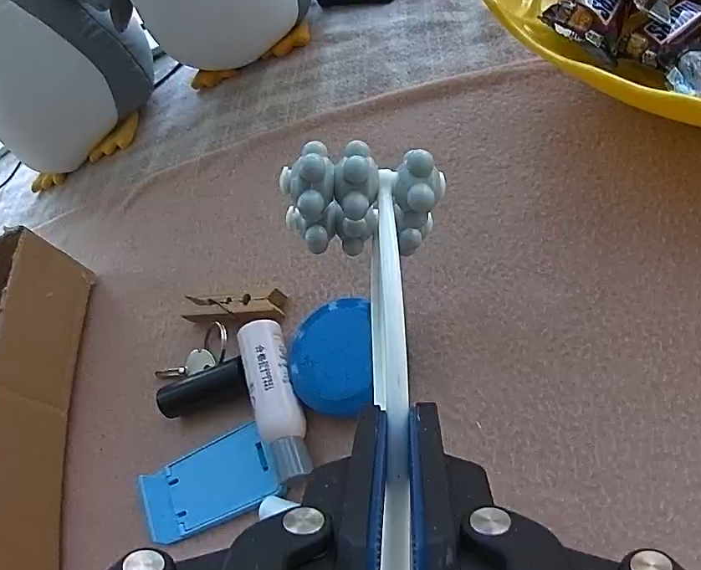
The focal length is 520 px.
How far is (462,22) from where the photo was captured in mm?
291

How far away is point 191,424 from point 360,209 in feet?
0.506

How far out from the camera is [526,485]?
0.540 feet

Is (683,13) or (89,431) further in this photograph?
(89,431)

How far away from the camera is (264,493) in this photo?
0.202m

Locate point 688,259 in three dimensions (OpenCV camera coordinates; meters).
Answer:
(0.132, -0.010, 0.171)

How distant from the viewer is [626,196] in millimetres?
195

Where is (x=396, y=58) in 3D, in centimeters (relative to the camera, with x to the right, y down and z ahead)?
(2.6, -14.0, 29.8)

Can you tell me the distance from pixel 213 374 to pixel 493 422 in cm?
12.4

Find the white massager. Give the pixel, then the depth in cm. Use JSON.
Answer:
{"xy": [385, 324], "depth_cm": 13.4}

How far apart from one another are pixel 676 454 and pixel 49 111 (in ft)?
1.544

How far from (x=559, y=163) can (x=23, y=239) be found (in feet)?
0.983

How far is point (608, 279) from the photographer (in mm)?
184

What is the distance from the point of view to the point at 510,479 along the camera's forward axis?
168 millimetres

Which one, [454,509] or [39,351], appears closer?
[454,509]

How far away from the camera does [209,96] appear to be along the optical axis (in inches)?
14.64

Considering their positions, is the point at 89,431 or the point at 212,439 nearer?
the point at 212,439

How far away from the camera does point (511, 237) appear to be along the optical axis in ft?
0.689
